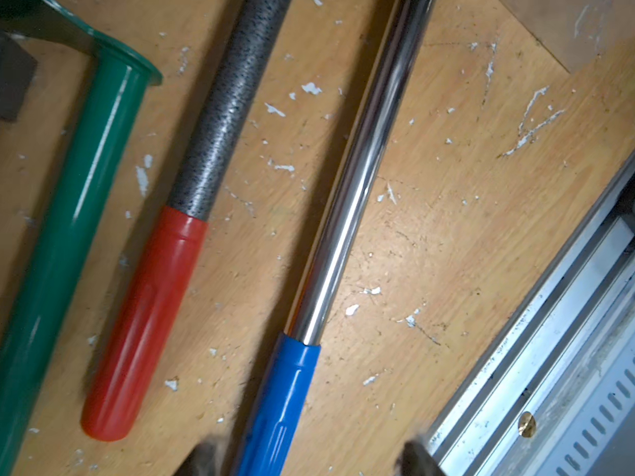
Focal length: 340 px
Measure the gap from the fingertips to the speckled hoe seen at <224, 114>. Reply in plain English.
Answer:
13.8 centimeters away.
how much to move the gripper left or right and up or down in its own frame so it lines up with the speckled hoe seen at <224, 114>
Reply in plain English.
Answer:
The alignment correction needed for the speckled hoe seen at <224, 114> in gripper coordinates is 3.4 centimeters to the left and 7.4 centimeters up.
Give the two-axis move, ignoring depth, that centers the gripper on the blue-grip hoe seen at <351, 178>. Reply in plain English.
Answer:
Shift it 3.0 centimeters to the right and 4.2 centimeters up.
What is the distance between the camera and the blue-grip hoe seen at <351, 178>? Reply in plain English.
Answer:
Roughly 18.6 centimeters.
